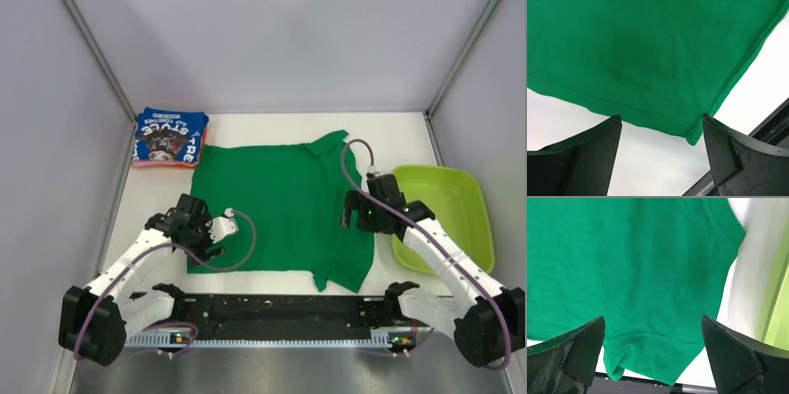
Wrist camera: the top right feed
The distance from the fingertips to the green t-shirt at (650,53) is 2.6 in.
